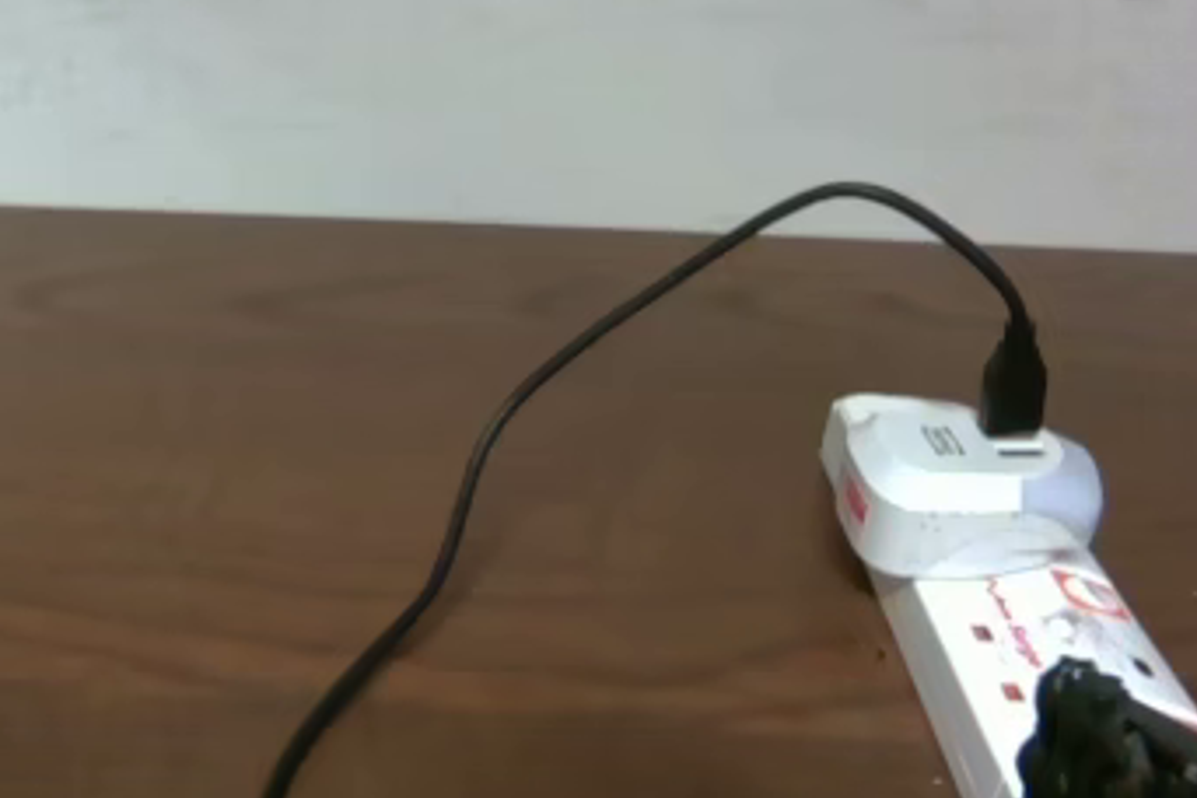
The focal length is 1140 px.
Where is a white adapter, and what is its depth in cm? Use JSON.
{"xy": [971, 509], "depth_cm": 32.3}
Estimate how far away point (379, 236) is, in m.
0.61
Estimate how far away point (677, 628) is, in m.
0.35
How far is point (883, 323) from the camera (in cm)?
52.8
